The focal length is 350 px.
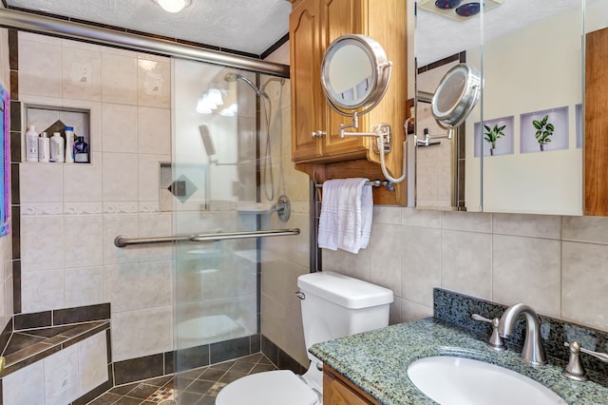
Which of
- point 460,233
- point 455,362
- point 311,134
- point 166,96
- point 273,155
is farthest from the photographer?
point 166,96

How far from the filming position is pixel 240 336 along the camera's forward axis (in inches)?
80.7

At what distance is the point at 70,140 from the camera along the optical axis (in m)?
2.25

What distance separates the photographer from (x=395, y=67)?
4.50ft

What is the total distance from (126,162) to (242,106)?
1.03 metres

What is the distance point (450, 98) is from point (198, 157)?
125cm

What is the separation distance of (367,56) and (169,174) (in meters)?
1.78

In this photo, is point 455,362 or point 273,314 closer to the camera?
point 455,362

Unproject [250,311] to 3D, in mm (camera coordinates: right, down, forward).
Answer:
(-323, 655, 2088)

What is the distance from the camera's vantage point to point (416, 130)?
1.31 metres

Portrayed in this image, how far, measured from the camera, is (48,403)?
6.37 feet

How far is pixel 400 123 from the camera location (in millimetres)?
1391

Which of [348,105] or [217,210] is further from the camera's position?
[217,210]

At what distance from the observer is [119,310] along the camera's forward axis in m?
2.38

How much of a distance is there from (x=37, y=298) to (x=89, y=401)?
0.72m

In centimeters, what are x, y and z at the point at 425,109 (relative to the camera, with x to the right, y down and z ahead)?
(45, -34, 128)

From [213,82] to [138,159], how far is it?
3.11ft

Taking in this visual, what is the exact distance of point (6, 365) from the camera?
1712mm

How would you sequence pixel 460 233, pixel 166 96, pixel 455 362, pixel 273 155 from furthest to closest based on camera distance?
pixel 166 96 → pixel 273 155 → pixel 460 233 → pixel 455 362

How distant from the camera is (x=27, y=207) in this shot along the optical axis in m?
2.12

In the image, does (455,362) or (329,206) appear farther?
(329,206)

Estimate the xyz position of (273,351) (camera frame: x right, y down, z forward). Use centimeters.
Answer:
(-19, 92, 214)

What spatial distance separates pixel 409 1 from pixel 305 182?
3.41ft
